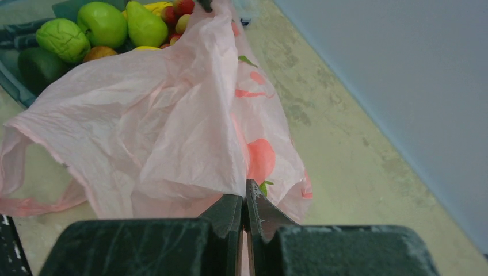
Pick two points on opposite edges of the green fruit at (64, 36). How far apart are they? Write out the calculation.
True size ~ 5.9 cm
Edge pixels: (55, 53), (73, 23)
Size in the image = sqrt((73 - 55)**2 + (53 - 23)**2) = 35 px
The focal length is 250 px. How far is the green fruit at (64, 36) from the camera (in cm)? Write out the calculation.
Distance from the camera = focal length * true size / size in the image = 250 * 5.9 / 35 = 42.1 cm
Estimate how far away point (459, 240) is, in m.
0.551
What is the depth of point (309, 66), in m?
0.658
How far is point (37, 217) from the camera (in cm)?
32.7
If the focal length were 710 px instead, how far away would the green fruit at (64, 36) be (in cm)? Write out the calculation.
Distance from the camera = focal length * true size / size in the image = 710 * 5.9 / 35 = 119.7 cm
